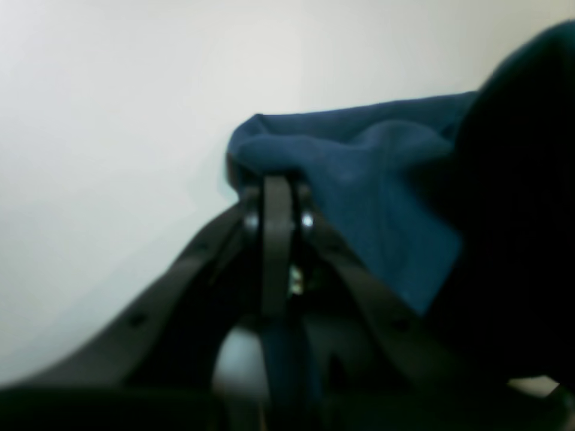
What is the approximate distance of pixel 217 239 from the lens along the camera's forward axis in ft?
0.284

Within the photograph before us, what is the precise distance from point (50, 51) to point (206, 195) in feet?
0.200

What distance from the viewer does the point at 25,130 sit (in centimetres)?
8.5

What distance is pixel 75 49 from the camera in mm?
91

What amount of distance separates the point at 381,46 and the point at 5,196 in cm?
16.9

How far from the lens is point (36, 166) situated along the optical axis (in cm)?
8.6

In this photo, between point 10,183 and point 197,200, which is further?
point 197,200

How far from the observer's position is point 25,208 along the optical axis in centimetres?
8.5

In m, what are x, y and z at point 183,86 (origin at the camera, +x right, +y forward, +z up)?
(-0.035, 0.109, 0.044)

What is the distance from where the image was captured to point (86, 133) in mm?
93

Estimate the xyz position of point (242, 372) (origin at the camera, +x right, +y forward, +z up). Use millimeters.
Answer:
(-16, 115, -56)

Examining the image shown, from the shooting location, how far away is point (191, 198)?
11.2cm

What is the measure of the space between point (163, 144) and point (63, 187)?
0.106 feet

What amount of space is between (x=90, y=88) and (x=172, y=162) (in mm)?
32

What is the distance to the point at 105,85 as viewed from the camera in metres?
0.096

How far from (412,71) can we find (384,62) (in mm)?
23

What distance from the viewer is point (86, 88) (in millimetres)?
93

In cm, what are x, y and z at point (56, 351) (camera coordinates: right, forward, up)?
(-6.7, 8.9, -3.9)
